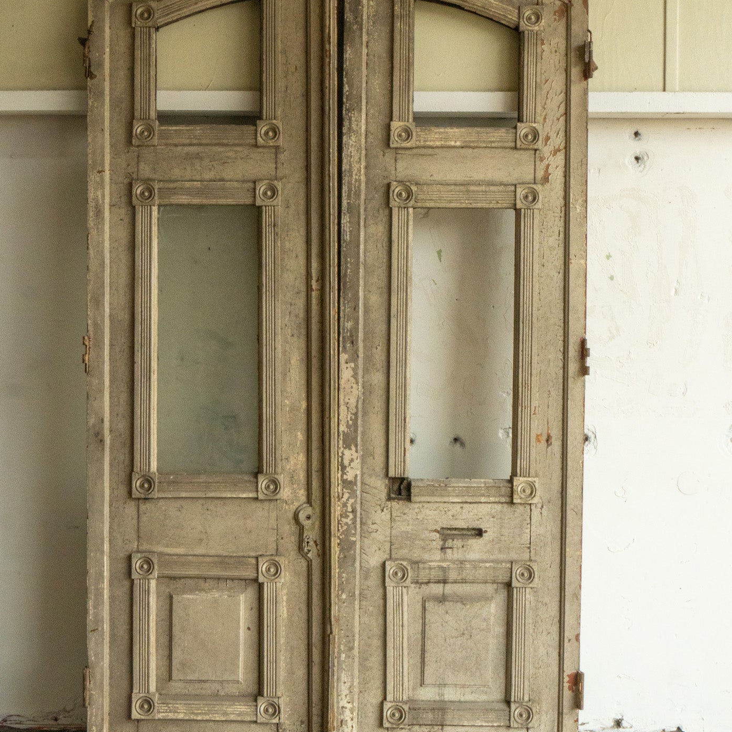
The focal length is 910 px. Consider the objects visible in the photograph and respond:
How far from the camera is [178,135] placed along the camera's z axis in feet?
9.44

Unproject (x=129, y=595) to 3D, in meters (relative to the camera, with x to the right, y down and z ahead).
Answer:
(-0.76, 0.73, 2.86)

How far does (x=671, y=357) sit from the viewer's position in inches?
123

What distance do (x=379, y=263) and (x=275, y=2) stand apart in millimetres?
877

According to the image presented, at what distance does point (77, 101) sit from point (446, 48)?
1203 millimetres

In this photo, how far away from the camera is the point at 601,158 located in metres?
3.11

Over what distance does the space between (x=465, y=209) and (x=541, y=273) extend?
1.08 ft

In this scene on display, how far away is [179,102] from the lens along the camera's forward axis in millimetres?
2904

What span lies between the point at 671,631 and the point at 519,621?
607 mm

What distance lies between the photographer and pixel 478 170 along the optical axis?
114 inches

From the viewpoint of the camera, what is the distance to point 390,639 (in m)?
2.85

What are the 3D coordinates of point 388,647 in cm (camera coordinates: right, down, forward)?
(7, 89, 286)

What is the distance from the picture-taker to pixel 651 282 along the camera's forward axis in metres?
3.12

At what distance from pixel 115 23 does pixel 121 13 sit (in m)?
0.04

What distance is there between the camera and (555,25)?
2928 millimetres

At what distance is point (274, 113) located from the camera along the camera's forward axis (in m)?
2.87

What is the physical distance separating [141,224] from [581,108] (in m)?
1.44

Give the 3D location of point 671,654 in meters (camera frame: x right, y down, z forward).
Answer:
(1.03, 0.98, 3.11)
